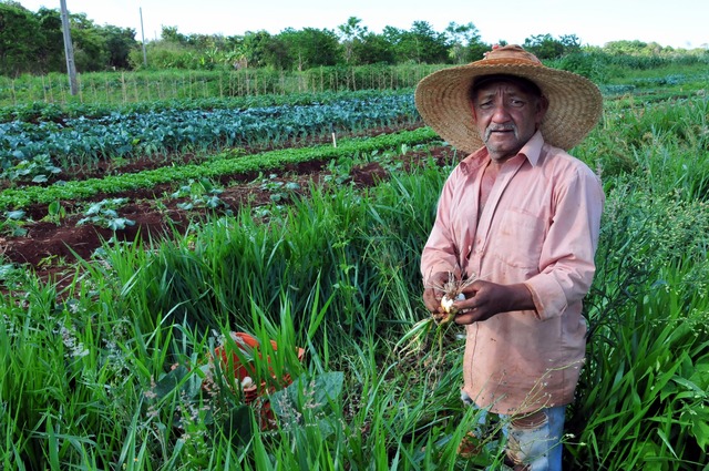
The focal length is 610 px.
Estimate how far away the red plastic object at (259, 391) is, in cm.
196.9
